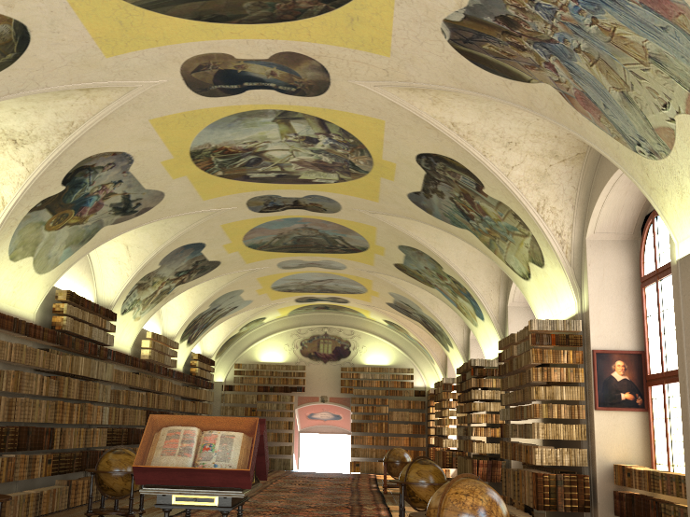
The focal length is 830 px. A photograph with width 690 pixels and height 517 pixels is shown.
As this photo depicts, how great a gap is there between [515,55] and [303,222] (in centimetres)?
1309

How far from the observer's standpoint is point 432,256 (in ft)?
73.6

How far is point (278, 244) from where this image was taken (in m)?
25.7

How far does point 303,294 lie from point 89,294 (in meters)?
14.0

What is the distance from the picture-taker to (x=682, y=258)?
10028mm

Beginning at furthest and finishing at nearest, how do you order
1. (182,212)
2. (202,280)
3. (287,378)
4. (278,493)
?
(287,378) > (202,280) > (278,493) > (182,212)

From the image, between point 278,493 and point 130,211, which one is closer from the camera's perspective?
point 130,211

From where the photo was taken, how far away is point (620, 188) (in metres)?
13.6

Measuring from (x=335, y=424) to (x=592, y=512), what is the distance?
2820 centimetres

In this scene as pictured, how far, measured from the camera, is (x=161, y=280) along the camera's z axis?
24477mm

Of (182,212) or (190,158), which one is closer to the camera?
(190,158)

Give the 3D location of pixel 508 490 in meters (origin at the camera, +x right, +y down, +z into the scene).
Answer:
(3.21, 4.57, 16.62)

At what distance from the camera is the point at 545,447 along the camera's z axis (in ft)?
46.7

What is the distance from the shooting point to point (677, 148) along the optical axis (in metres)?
9.26

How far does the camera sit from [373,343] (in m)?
40.0

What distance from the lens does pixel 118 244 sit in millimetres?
21797

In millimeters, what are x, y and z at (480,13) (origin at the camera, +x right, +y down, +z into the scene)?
(1622, -2945, 9988)

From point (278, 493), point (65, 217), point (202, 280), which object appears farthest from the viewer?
point (202, 280)

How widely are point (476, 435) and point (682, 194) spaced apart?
518 inches

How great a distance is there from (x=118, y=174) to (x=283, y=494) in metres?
11.7

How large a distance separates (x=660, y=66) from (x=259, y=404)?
3219 centimetres

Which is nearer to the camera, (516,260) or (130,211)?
(516,260)

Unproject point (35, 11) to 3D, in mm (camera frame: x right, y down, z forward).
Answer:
(-4026, -3209, 10501)
